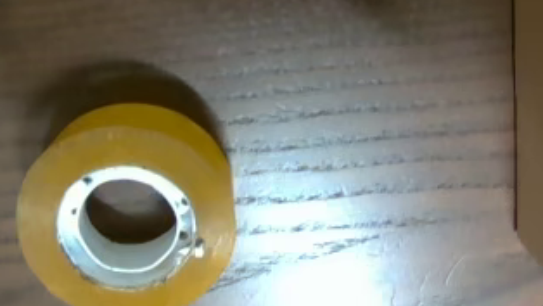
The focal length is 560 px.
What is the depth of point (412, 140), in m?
0.153
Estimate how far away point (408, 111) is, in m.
0.150
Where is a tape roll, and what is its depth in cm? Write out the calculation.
Location: (130, 142)
Edge pixels: (18, 211), (232, 211)
Span in pixels = 232 - 18 = 214 px
Physical span ≈ 5.2 cm
Depth = focal length · physical span / span in pixels = 560 · 5.2 / 214 = 13.6 cm
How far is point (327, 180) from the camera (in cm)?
15.6
